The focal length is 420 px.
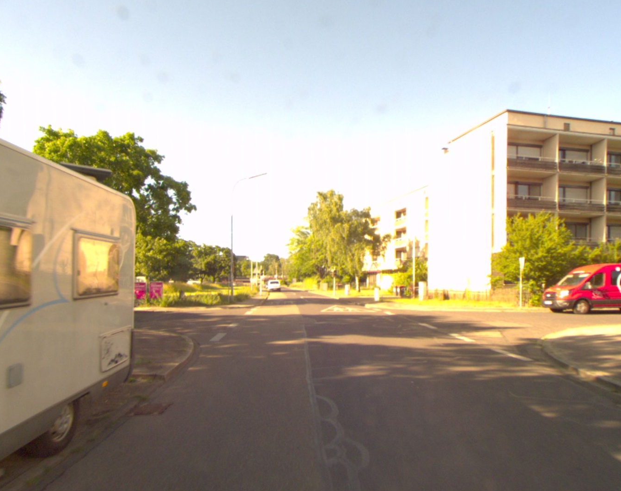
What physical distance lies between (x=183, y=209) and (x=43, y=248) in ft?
107

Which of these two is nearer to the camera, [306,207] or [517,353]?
[517,353]

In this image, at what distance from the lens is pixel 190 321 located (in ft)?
54.5

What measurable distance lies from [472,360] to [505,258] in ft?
58.7

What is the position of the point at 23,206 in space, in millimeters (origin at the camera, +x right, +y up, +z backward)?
(-2149, 278, -3141)

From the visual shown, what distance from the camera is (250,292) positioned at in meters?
42.5

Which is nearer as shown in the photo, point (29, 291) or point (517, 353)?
point (29, 291)

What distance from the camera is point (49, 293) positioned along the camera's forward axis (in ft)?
11.2

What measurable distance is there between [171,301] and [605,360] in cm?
2046

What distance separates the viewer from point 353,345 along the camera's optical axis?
34.2 ft

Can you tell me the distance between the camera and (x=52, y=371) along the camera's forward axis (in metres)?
3.46

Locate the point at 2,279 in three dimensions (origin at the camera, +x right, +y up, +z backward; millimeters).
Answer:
(-2222, -257, -2965)

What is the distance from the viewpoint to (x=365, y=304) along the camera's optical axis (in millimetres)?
29041

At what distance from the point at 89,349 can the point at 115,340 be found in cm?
63

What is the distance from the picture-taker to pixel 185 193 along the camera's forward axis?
31.4 meters

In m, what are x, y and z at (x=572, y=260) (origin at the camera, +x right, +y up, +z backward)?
(14.33, -0.93, -23.38)

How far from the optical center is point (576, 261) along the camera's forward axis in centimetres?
2363

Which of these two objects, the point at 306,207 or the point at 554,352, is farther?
the point at 306,207

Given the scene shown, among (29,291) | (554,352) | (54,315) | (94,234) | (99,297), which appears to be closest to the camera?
(29,291)

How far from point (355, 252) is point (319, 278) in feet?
104

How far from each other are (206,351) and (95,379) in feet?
19.9

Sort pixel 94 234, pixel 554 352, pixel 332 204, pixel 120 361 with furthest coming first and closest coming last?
pixel 332 204 > pixel 554 352 > pixel 120 361 > pixel 94 234

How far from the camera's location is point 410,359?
875cm
